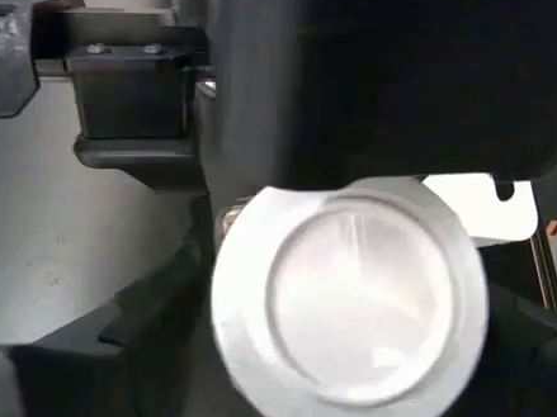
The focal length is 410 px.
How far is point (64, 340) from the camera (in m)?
0.060
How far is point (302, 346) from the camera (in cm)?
6.3
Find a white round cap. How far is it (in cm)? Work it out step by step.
Pixel: (352, 298)
Edges: (211, 297), (487, 297)
Span in the image = 487 - 211 = 276 px
Actual span ~ 4.7 cm
Distance = focal length * actual span / span in the image = 410 * 4.7 / 276 = 7.0 cm
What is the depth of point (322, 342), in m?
0.063
